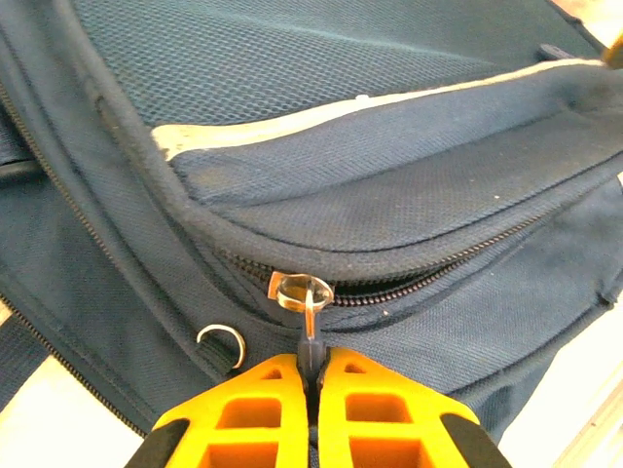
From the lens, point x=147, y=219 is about 4.1 inches away.
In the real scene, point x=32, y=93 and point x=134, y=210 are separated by 1.8 inches, point to point.
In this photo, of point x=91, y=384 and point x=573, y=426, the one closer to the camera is point x=91, y=384.
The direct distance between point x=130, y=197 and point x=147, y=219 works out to 0.3 inches.
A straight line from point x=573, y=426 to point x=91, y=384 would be 13.1 inches long.
